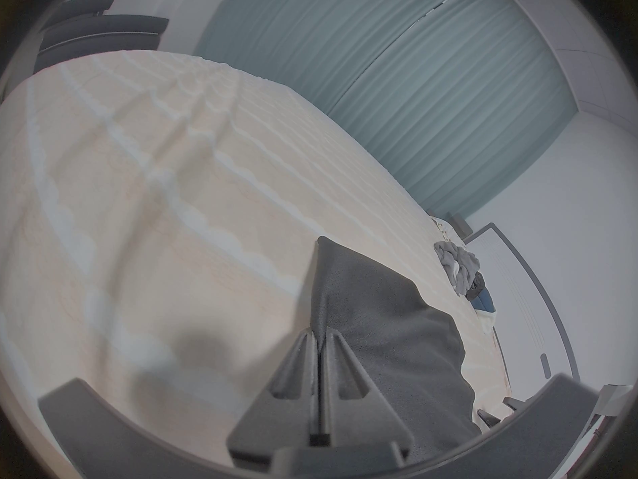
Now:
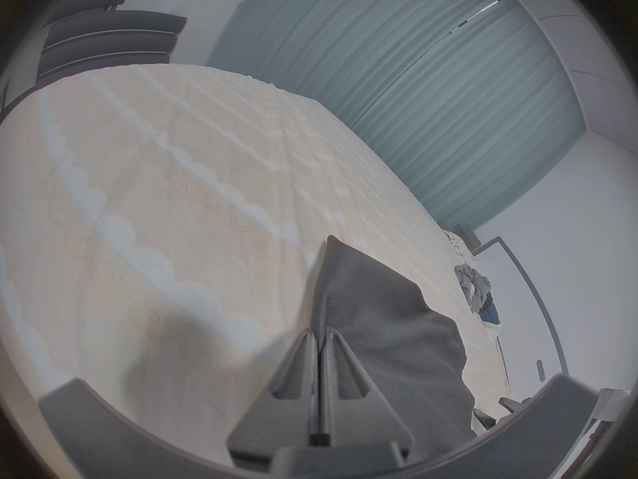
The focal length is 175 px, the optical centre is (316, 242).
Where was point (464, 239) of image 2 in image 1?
[455, 227]
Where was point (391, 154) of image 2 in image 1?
[372, 138]
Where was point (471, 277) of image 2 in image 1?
[454, 254]
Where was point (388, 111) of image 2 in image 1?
[366, 94]
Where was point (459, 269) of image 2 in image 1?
[439, 246]
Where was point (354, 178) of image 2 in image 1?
[270, 117]
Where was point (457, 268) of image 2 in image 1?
[437, 244]
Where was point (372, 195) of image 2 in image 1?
[294, 134]
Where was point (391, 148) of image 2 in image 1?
[371, 132]
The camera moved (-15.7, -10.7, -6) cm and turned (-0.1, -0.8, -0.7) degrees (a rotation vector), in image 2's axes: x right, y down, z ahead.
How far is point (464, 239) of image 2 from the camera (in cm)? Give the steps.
Same point in image 1: (455, 227)
Lens distortion: too large to triangulate
Estimated depth ≈ 152.5 cm
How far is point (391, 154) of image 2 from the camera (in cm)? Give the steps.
Same point in image 1: (372, 138)
Lens distortion: too large to triangulate
Estimated depth ≈ 136.6 cm
